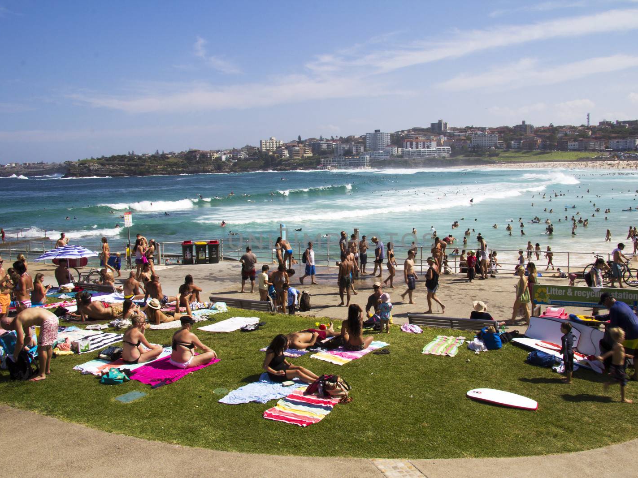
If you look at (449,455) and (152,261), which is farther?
(152,261)

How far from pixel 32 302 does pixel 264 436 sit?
8.39 m

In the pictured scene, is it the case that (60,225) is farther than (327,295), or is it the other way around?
(60,225)

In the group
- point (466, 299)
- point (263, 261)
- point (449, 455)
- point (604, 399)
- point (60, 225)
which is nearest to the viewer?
point (449, 455)

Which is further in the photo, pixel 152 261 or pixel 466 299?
pixel 152 261

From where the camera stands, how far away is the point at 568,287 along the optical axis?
10.7 m

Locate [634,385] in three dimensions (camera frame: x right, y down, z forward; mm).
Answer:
(4594, 2134, 7573)

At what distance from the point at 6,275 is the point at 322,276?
9001 millimetres

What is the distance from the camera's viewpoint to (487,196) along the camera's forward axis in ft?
212

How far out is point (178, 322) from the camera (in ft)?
37.1

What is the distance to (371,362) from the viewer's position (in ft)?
27.5

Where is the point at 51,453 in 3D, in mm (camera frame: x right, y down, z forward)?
(-2931, 2352, 5851)

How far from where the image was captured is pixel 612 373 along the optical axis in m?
7.16

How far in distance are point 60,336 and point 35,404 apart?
8.89 ft

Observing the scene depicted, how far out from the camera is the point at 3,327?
8.40 meters

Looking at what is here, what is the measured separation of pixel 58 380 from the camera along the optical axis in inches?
313

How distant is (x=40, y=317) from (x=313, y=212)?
145ft

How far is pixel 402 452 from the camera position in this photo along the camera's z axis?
18.8 feet

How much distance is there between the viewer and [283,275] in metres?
11.8

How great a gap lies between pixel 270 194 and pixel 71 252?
205 ft

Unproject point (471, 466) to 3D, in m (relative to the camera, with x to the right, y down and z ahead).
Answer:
(1.59, 2.37, 5.45)

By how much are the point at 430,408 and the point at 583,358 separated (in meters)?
3.24

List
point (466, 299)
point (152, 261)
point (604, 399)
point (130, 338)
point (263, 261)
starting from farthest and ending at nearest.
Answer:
point (263, 261)
point (152, 261)
point (466, 299)
point (130, 338)
point (604, 399)
